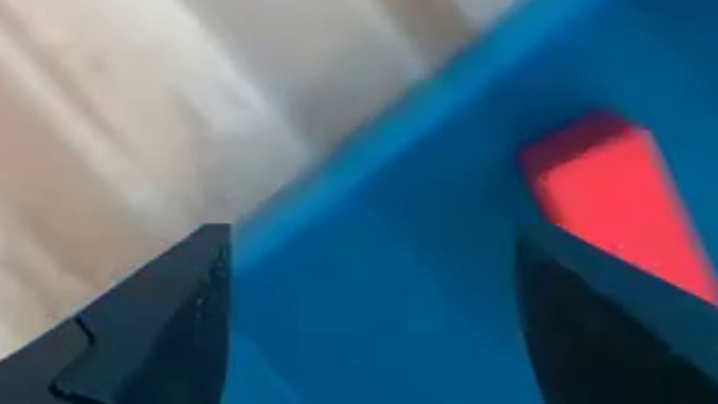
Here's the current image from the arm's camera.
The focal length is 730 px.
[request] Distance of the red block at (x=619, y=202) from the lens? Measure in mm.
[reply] Its depth is about 196mm.
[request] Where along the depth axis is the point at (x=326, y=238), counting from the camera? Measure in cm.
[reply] Approximately 23.3cm.
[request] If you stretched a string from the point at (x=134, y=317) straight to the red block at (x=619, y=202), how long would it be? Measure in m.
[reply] About 0.152m apart.
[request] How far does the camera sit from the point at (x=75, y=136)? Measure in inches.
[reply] Maybe 8.9in.
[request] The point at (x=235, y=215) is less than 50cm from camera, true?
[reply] Yes
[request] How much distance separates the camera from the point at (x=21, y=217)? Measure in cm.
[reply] Looks like 23.4cm.
